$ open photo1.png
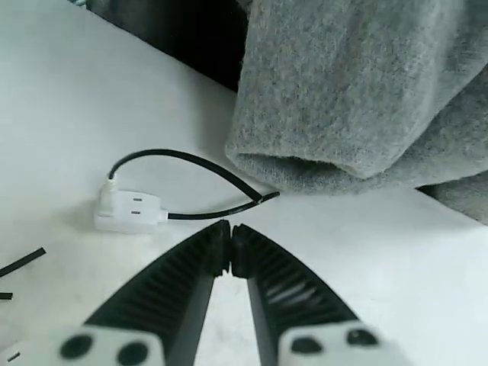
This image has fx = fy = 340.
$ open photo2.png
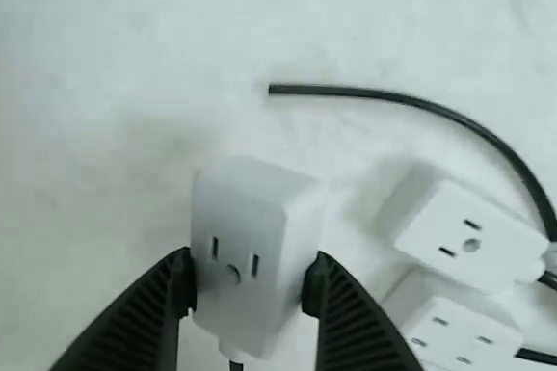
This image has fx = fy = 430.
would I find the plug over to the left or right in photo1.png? left
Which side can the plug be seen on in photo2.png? right
